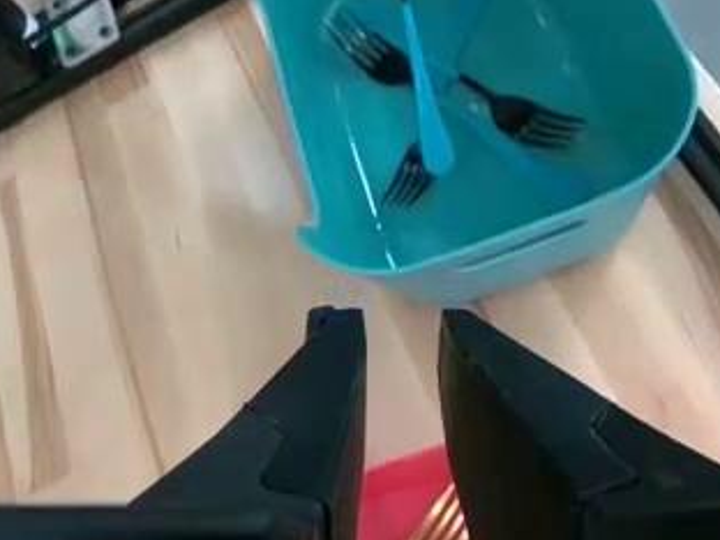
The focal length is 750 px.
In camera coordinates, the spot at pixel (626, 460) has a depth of 6.7 cm.
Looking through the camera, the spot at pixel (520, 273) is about 39.0 cm away.
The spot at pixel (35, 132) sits 56.9 cm from the camera.
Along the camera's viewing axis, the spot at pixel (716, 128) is 40.9 cm out.
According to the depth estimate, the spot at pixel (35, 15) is 56.6 cm from the camera.
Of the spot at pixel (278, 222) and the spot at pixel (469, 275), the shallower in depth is the spot at pixel (469, 275).
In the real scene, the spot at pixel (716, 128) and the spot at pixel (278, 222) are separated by 26.3 cm, point to point.
